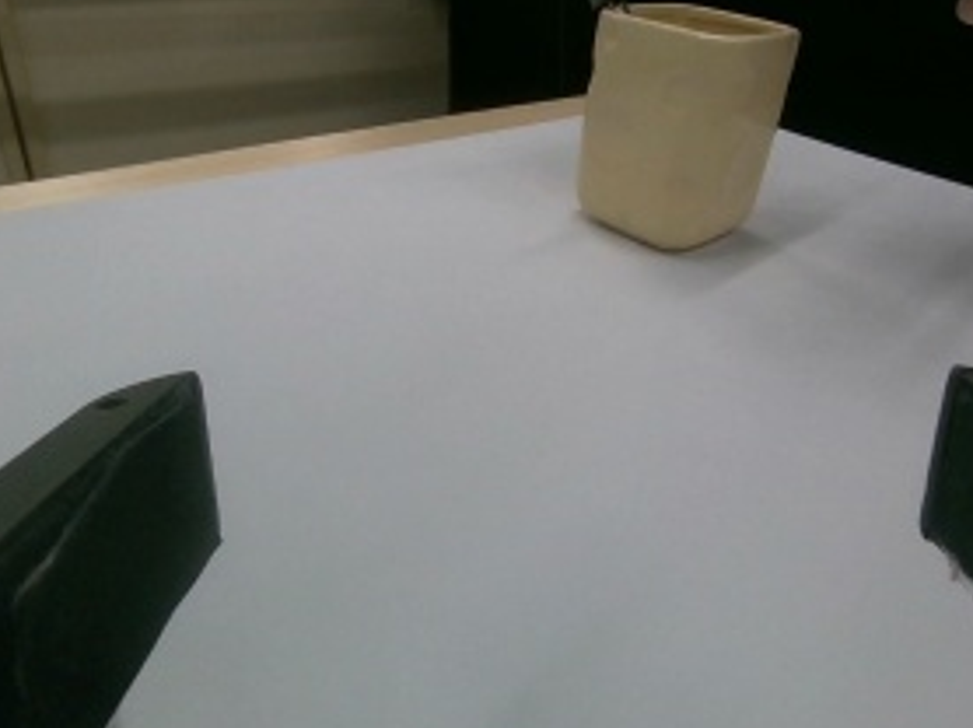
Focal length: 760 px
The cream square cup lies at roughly 35.9 cm from the camera.
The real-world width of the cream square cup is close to 9.6 cm.
